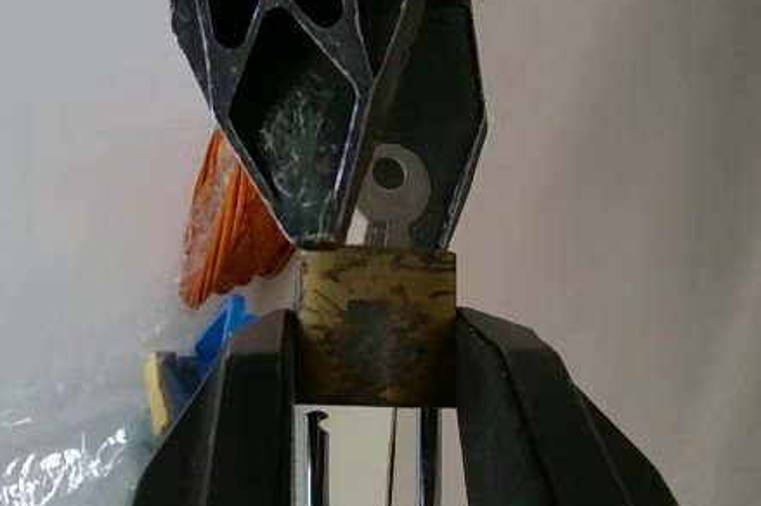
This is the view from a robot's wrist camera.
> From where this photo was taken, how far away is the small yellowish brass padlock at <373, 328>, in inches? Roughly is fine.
~4 in
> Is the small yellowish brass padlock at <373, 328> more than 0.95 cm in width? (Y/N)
Y
